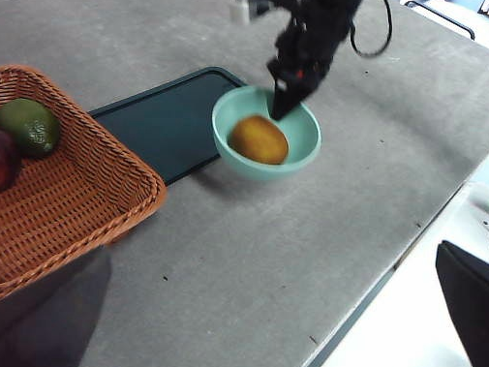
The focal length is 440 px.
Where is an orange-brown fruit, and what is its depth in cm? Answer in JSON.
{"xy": [259, 140], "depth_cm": 51.6}
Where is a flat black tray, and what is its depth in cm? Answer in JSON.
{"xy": [168, 120], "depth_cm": 61.6}
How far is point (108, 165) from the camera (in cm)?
47.9
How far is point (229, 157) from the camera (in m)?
0.489
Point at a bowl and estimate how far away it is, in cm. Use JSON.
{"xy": [291, 163], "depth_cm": 51.7}
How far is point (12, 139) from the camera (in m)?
0.461
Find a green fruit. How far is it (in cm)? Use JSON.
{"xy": [27, 126], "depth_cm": 48.0}
